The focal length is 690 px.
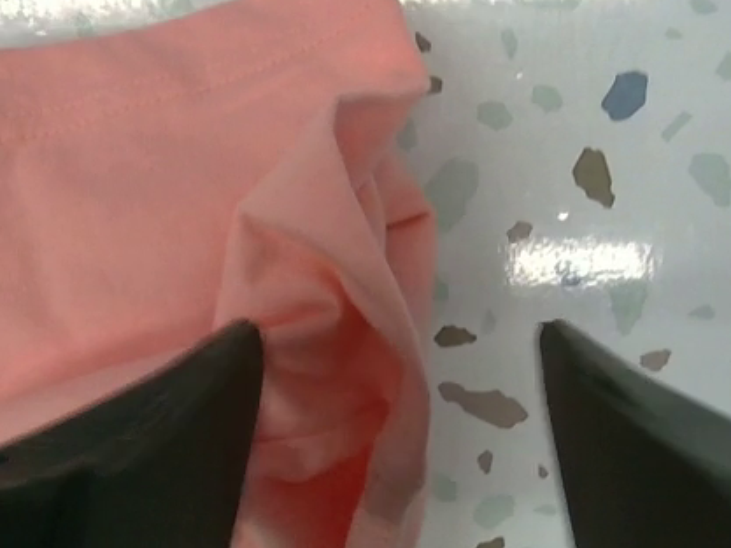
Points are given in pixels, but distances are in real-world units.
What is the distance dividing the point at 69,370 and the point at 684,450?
152mm

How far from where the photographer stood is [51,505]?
64 millimetres

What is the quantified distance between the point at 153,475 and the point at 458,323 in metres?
0.145

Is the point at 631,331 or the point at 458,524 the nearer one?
the point at 631,331

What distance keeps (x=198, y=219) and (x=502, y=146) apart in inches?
3.60

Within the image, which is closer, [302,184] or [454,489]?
[302,184]

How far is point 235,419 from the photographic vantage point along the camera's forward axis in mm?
127

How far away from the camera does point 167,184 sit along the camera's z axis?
18.4cm

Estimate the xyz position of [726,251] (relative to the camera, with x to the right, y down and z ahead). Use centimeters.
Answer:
(11.4, -0.7, 21.1)

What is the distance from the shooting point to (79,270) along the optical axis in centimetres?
18.0

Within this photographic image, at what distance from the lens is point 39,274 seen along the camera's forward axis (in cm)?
18.1

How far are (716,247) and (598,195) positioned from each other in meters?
0.042

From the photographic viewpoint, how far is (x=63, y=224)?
0.181 meters

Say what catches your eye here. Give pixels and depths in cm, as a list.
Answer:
- t-shirt (148, 174): 18.4 cm

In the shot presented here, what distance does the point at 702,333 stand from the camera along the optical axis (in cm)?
21.8

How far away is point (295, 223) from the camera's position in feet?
0.479

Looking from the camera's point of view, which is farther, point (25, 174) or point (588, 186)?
point (588, 186)

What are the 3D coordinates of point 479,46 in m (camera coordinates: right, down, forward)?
(0.034, -0.067, 0.199)
